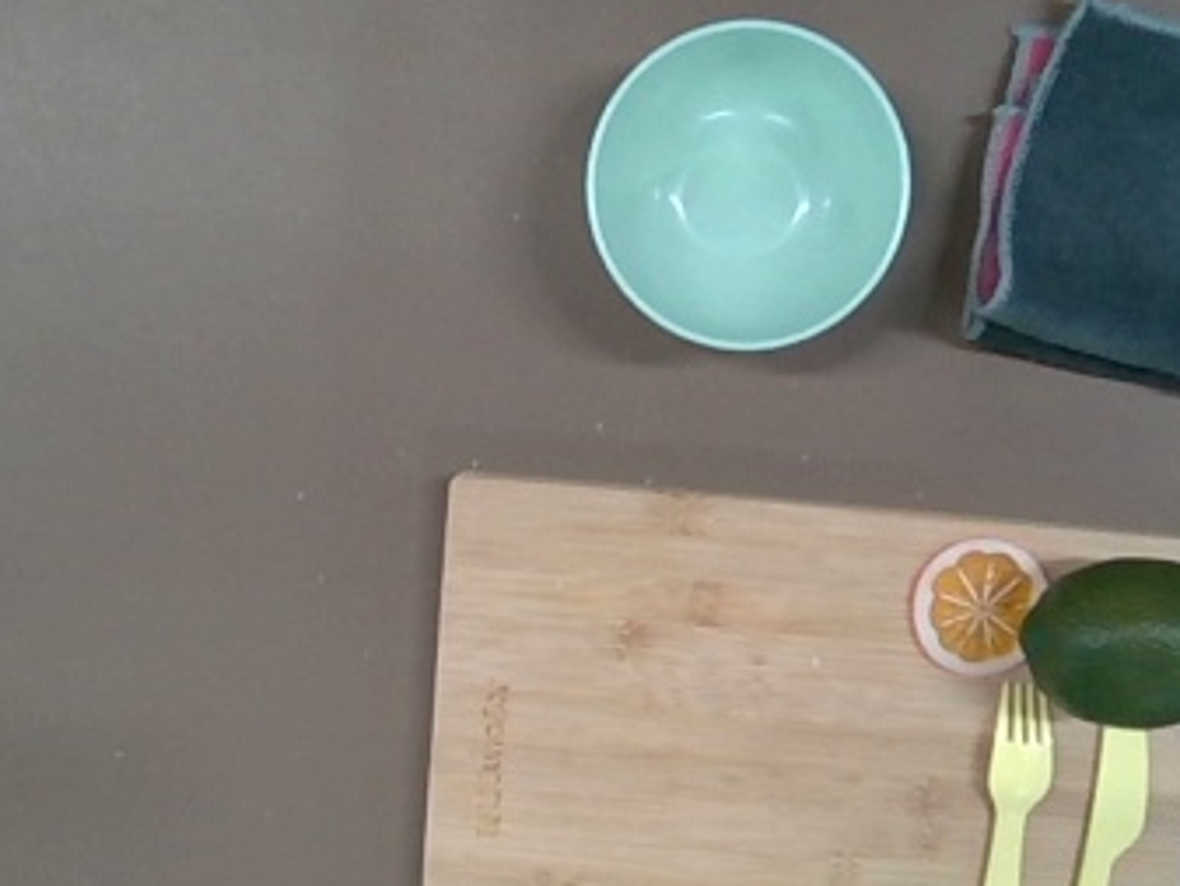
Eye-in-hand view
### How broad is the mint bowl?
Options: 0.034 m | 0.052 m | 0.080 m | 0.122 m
0.122 m

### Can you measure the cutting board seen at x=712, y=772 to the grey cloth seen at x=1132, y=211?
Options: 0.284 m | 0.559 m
0.284 m

